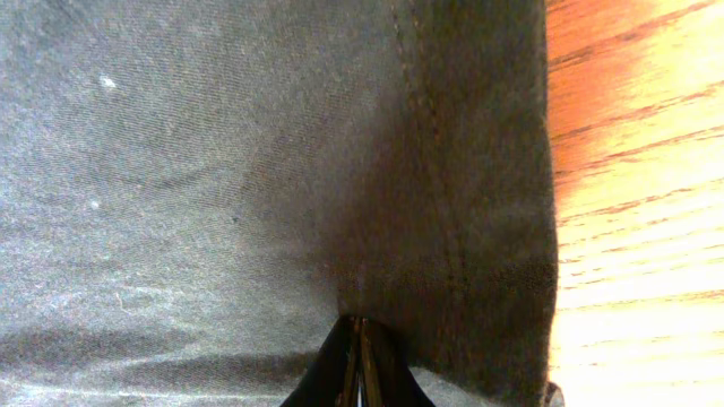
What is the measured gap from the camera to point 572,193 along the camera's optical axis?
0.069 m

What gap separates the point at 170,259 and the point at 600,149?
100mm

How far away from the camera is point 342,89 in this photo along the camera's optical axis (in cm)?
6.7

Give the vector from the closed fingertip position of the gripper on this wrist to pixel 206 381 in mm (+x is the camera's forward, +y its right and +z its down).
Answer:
(20, -48, 22)

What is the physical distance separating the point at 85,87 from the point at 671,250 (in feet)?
0.401

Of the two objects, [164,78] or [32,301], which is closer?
[164,78]

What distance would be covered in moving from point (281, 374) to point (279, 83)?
84 mm

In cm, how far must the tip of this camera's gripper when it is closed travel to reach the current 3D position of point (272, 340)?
2.6

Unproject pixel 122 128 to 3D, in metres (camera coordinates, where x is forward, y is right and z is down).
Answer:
(0.078, -0.051, -0.016)

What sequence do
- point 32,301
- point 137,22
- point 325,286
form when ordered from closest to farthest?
1. point 137,22
2. point 325,286
3. point 32,301

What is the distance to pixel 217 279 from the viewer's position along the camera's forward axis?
0.095m

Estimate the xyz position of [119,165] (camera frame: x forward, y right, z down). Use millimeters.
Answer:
(83, -55, -8)

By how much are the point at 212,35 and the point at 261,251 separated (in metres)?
0.048

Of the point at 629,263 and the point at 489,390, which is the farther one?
the point at 489,390

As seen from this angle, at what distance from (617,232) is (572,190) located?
0.044ft

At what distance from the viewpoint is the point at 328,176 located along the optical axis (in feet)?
0.249

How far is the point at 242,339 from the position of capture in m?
0.104

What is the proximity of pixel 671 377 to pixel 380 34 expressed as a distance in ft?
0.338

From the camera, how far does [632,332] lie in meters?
0.082

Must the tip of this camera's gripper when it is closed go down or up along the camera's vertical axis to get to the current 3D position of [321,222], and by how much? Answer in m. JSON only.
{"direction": "up", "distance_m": 0.030}

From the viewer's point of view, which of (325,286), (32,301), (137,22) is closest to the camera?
(137,22)

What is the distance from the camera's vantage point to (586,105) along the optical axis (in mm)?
62

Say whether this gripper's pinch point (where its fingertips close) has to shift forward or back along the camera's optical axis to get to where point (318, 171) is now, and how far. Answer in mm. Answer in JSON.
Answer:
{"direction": "back", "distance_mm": 19}

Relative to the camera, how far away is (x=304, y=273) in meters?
0.089

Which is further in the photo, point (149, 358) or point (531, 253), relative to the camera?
point (149, 358)

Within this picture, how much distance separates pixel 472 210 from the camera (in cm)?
7.4

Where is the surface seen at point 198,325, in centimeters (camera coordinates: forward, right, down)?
(10.5, -4.6, 3.5)
